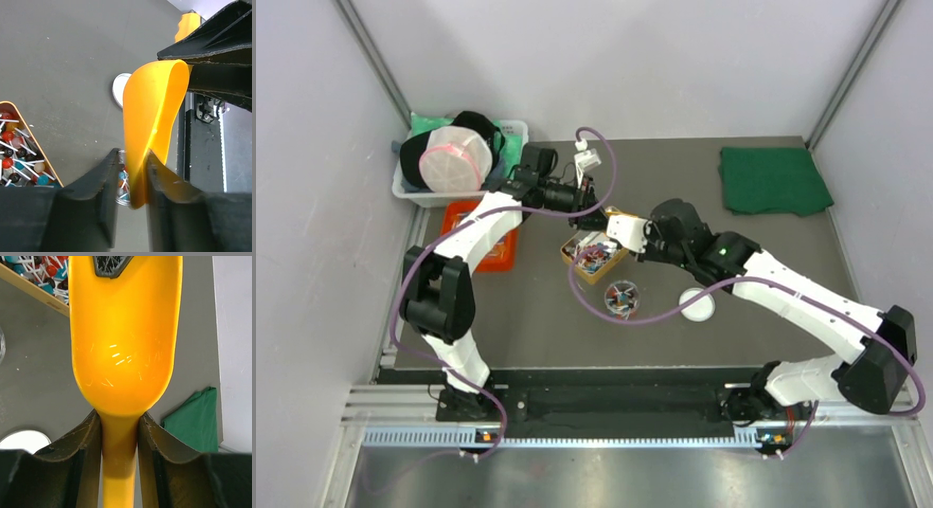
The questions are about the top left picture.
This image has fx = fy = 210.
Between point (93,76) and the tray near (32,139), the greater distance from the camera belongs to point (93,76).
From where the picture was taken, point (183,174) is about 46.1 cm away.
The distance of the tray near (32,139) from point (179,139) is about 32.3 cm.
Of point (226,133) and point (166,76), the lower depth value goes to point (166,76).
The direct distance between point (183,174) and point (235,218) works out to 45.5 cm.
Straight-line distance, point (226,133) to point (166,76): 51.7 cm.
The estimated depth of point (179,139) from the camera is 48.4 cm.
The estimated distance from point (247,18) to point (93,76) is 29.2 cm.
